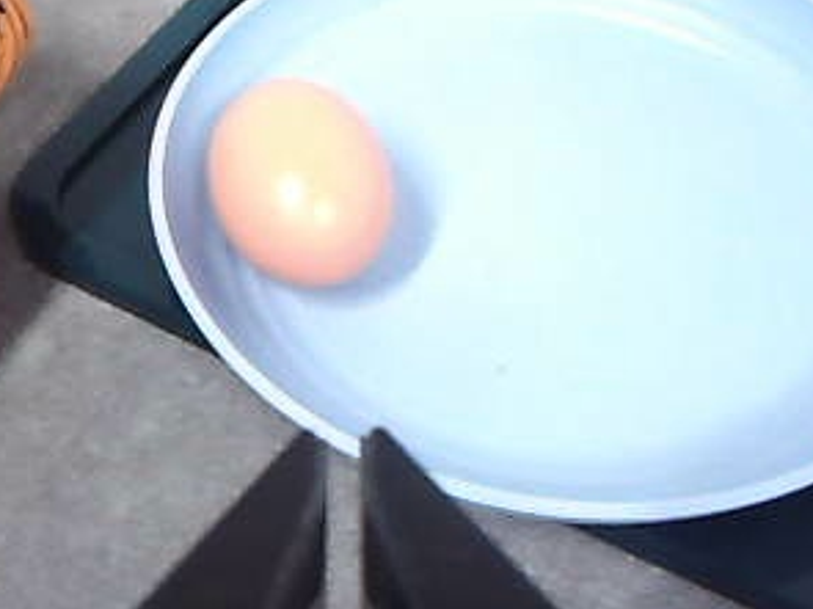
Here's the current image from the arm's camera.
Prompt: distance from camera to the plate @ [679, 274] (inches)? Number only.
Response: 12.1

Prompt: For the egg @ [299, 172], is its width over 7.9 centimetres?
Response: No.

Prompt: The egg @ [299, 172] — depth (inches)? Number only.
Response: 11.1

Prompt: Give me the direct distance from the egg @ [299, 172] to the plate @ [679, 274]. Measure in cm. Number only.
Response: 9.9

